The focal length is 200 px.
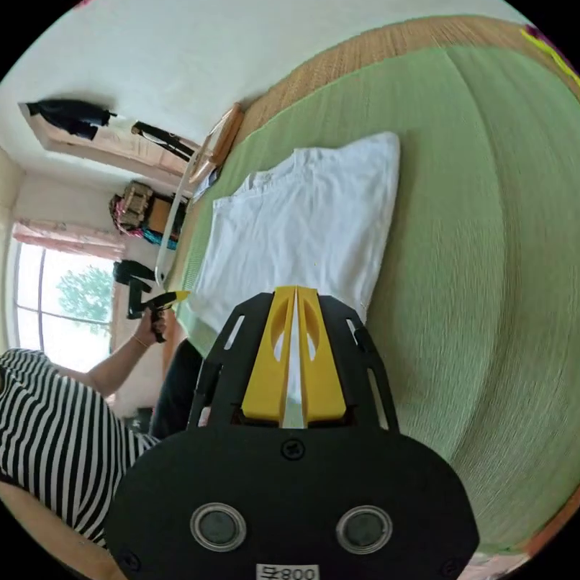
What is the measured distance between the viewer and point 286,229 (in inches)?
13.46

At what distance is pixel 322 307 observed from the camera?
0.102m

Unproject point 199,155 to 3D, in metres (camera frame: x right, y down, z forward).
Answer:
(-0.520, -0.777, 0.946)

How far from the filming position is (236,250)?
0.470m

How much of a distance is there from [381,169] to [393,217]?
0.070 meters

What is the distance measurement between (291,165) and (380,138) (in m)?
0.208

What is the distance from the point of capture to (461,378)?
12.9 cm

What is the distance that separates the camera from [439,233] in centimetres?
16.9

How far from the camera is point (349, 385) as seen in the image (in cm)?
6.6

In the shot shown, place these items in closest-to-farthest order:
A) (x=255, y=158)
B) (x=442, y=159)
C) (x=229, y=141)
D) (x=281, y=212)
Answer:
(x=442, y=159) < (x=281, y=212) < (x=255, y=158) < (x=229, y=141)

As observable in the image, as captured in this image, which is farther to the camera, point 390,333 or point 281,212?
point 281,212

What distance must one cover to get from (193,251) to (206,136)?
32.15 inches

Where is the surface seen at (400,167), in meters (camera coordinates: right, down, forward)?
(0.141, -0.158, 0.208)

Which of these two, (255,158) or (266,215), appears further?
(255,158)

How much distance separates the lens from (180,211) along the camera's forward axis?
216.9 centimetres

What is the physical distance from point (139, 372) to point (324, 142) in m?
3.921

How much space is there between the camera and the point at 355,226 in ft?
0.766

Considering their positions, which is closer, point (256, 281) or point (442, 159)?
point (442, 159)

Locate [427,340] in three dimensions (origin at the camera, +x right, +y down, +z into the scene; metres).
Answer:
(0.131, 0.048, 0.163)

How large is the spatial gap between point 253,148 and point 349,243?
544 millimetres

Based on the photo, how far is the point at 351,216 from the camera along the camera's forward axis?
0.792 ft

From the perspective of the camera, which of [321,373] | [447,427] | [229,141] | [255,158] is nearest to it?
[321,373]

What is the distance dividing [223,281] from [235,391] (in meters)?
0.454
